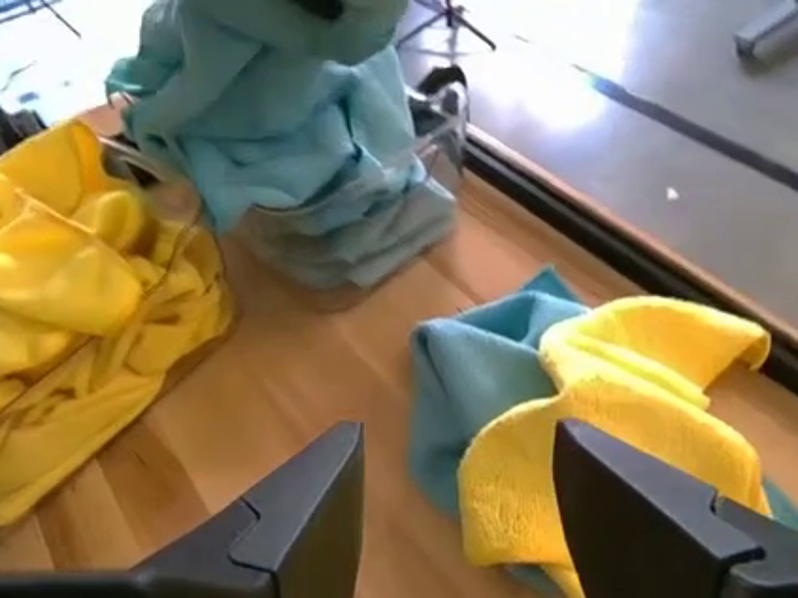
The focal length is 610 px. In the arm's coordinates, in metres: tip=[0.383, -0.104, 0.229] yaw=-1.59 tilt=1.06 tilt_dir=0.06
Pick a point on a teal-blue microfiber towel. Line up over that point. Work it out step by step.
Teal-blue microfiber towel: pixel (480, 374)
Going straight down, the gripper lands: below the picture
Offset right in the picture ≈ 0.005 m
Offset up in the picture ≈ 0.145 m
Picture right, in the arm's axes = (cos(yaw), sin(yaw)) = (cos(-1.59), sin(-1.59)) = (-0.019, -1.000)
Picture up, in the arm's axes = (-sin(yaw), cos(yaw)) = (1.000, -0.019)
Move = offset right * picture right + offset up * picture up = 0.005 * (-0.019, -1.000) + 0.145 * (1.000, -0.019) = (0.145, -0.008) m
Target = tip + move = (0.383, -0.104) + (0.145, -0.008) = (0.528, -0.112) m
Distance to move = sqrt(0.145^2 + (-0.008)^2) = 0.145 m
Already lined up (within 0.02 m)? 0.145 >= 0.02, so no
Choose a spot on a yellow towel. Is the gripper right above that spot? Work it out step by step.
Yellow towel: pixel (2, 336)
Going straight down, the gripper lands: below the picture
Offset right in the picture ≈ -0.249 m
Offset up in the picture ≈ 0.154 m
Picture right, in the arm's axes = (cos(yaw), sin(yaw)) = (cos(-1.59), sin(-1.59)) = (-0.019, -1.000)
Picture up, in the arm's axes = (-sin(yaw), cos(yaw)) = (1.000, -0.019)
Move = offset right * picture right + offset up * picture up = -0.249 * (-0.019, -1.000) + 0.154 * (1.000, -0.019) = (0.159, 0.246) m
Target = tip + move = (0.383, -0.104) + (0.159, 0.246) = (0.542, 0.142) m
Distance to move = sqrt(0.159^2 + 0.246^2) = 0.293 m
Lined up (within 0.02 m)? 0.293 >= 0.02, so no
